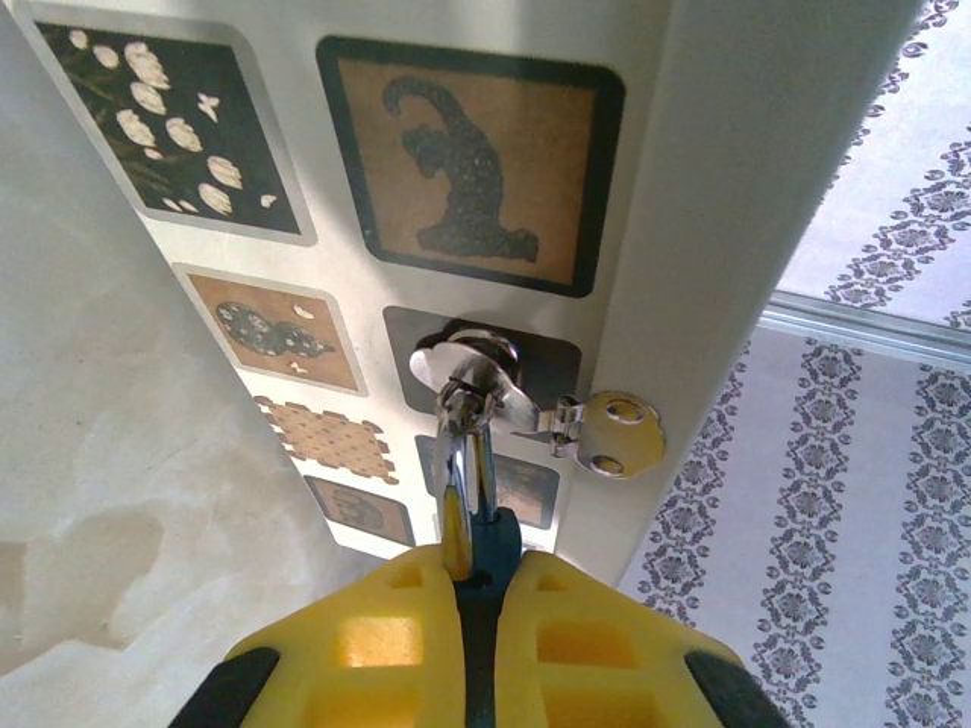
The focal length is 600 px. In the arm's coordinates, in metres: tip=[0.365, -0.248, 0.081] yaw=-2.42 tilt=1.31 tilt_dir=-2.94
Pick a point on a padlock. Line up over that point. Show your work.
Padlock: at (465, 455)
Spot straight below the gripper: (130, 472)
Offset right in the picture ≈ 0.010 m
Offset up in the picture ≈ 0.022 m
Picture right, in the arm's axes = (cos(yaw), sin(yaw)) = (cos(-2.42), sin(-2.42)) = (-0.751, -0.661)
Picture up, in the arm's axes = (-sin(yaw), cos(yaw)) = (0.661, -0.751)
Move = offset right · picture right + offset up · picture up = 0.010 · (-0.751, -0.661) + 0.022 · (0.661, -0.751) = (0.007, -0.023) m
Goal = tip + move = (0.365, -0.248) + (0.007, -0.023) = (0.372, -0.271) m
Length of the move = √(0.007² + (-0.023)²) = 0.024 m
Already lined up (within 0.02 m)? 0.024 ≥ 0.02, so no
